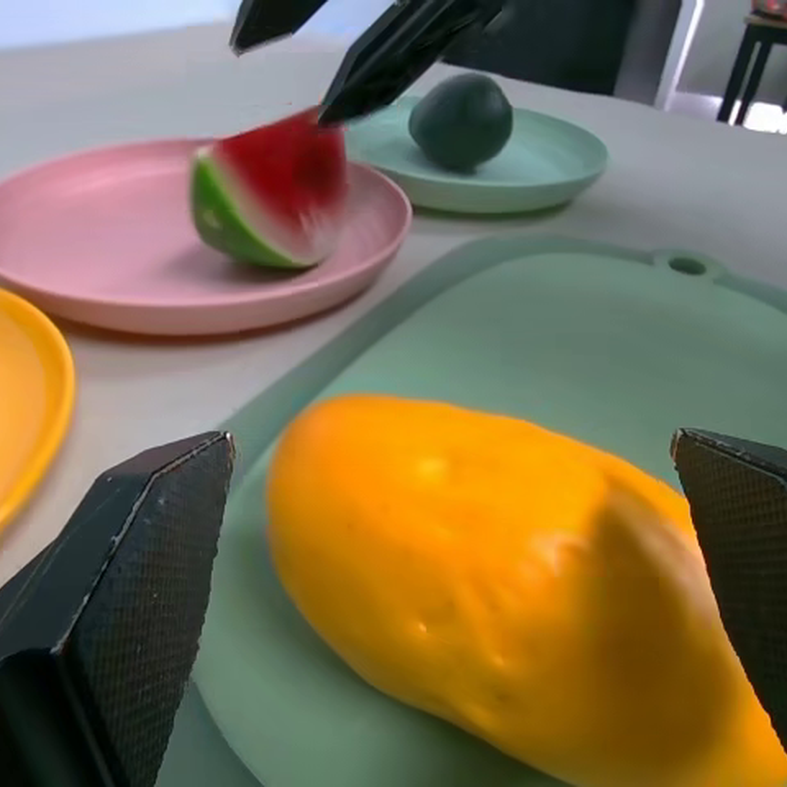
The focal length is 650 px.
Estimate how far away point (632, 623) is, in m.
0.095
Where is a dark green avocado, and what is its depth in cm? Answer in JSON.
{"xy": [459, 123], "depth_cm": 37.1}
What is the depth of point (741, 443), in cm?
8.8
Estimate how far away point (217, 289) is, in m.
0.275
